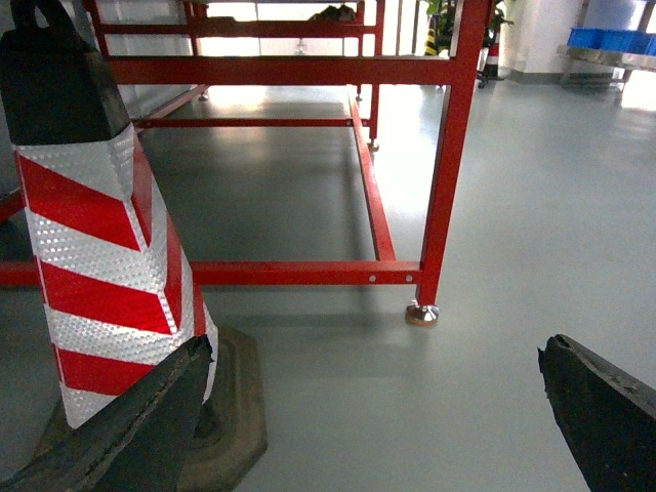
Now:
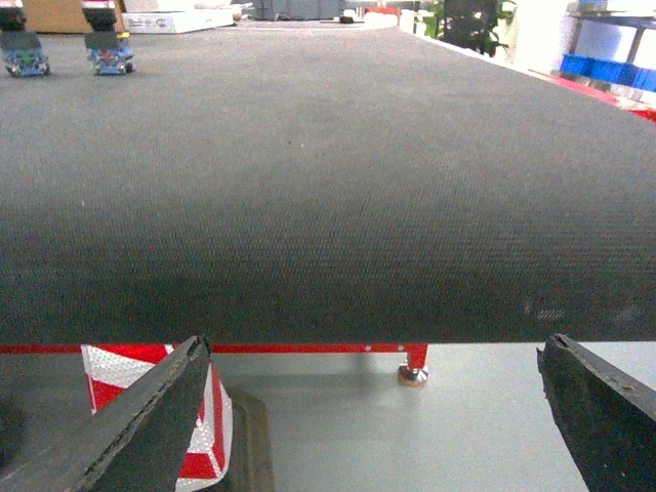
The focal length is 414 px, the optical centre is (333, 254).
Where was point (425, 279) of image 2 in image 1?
out of view
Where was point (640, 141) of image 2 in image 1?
out of view
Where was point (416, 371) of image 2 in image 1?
[426, 309]
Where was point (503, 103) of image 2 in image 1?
out of view
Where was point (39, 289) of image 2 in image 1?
out of view
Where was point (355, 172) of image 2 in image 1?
out of view
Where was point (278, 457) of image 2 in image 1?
[271, 392]
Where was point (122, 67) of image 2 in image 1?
out of view
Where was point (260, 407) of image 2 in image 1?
[252, 342]
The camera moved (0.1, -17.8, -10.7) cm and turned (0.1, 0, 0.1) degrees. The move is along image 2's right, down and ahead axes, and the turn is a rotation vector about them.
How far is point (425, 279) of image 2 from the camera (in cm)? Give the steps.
Same point in image 1: out of view, so can't triangulate
Depth ≈ 17.1 cm
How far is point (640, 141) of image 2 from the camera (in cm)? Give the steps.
Same point in image 1: out of view, so can't triangulate
Depth ≈ 24.4 cm
